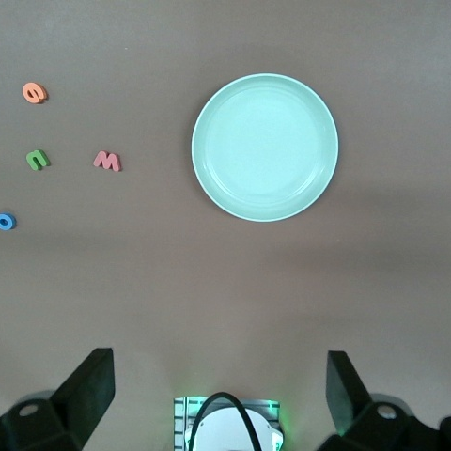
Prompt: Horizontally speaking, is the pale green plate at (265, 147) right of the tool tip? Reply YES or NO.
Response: YES.

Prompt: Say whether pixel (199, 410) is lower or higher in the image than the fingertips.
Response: Lower.

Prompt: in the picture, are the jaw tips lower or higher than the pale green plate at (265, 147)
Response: Lower.

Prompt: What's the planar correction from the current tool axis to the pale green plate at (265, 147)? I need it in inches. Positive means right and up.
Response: (1.5, 5.1)

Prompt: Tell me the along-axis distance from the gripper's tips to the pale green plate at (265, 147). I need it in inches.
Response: 14.2

